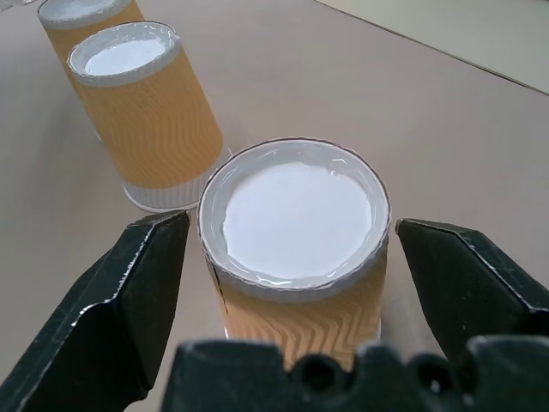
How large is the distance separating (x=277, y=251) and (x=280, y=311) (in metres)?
0.02

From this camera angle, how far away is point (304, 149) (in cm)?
11.0

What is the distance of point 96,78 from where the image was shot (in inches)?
6.16

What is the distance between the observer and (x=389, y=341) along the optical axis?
13.0 centimetres

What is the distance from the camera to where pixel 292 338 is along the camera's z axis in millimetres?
88

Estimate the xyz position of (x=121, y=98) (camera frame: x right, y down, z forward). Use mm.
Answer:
(-71, -52, 160)

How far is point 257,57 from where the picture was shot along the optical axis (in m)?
0.32

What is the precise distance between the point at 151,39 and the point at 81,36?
0.06m

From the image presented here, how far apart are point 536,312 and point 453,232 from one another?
24 millimetres

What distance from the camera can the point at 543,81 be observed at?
0.26m

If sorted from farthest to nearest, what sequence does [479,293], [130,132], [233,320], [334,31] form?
[334,31], [130,132], [233,320], [479,293]

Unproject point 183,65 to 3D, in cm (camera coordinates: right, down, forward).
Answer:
(-4.5, -7.3, 17.4)

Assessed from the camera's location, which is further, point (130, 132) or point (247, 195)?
point (130, 132)

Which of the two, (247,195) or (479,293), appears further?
(247,195)

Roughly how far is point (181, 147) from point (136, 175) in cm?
3.3

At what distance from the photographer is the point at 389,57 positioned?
300 mm

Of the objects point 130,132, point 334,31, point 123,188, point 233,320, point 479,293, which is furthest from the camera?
point 334,31

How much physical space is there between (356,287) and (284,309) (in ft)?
0.06

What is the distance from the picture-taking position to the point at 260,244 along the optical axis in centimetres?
9.3

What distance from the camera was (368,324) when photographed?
9.7cm

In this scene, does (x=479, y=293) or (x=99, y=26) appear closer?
(x=479, y=293)

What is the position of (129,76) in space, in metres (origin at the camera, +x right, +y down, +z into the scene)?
(-0.066, -0.060, 0.155)

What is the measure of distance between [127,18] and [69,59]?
0.07m
